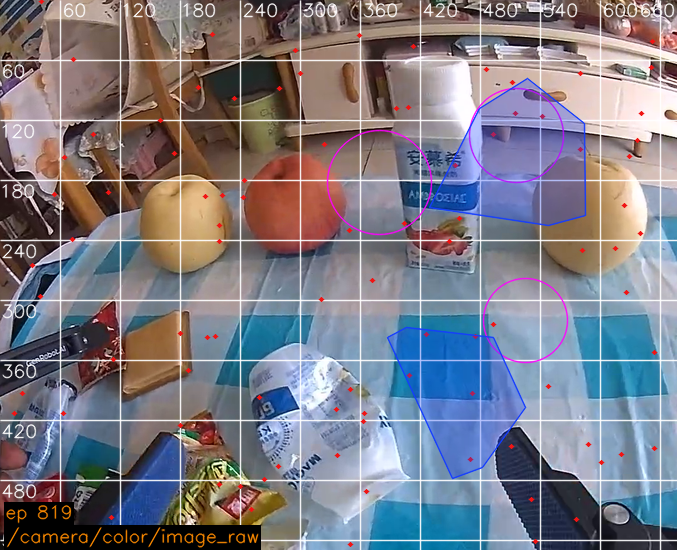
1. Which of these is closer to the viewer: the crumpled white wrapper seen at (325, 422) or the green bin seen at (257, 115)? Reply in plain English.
Closer: the crumpled white wrapper
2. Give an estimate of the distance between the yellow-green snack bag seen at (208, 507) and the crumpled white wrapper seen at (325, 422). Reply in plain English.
They're about 2.7 in apart.
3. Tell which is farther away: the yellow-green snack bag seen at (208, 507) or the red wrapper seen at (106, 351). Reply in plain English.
The red wrapper sits farther back.
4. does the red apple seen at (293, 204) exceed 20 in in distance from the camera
no
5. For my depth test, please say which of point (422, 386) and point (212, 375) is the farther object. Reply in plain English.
My answer is point (212, 375).
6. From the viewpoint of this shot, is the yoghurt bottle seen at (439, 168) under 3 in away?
no
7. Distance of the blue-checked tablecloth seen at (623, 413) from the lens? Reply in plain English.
6.1 in from the camera.
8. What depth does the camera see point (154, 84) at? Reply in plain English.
That's 42.6 in.
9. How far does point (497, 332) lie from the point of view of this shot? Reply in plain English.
Roughly 8.3 in.
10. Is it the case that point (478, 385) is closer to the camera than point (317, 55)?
yes
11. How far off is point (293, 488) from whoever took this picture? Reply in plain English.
Its depth is about 6.8 in.
